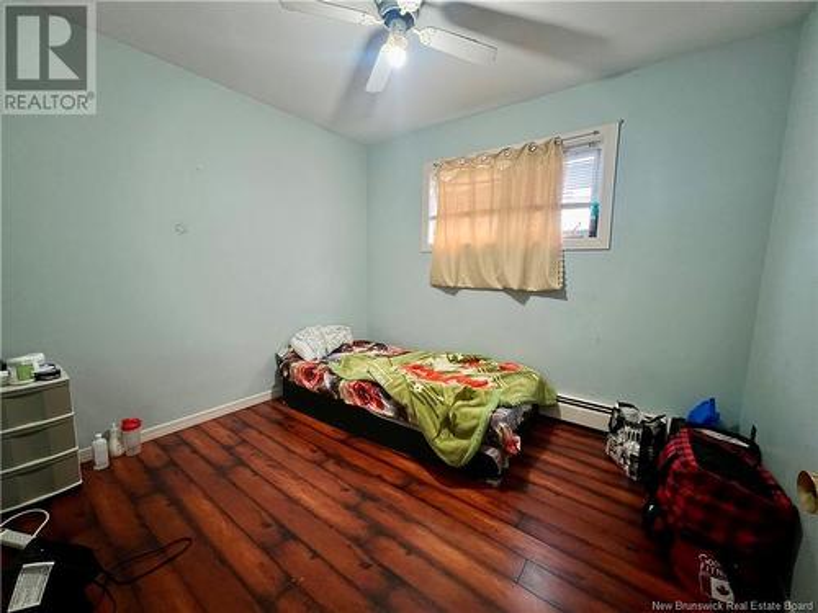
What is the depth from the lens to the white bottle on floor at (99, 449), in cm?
186.4
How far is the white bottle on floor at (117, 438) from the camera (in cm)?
198.4
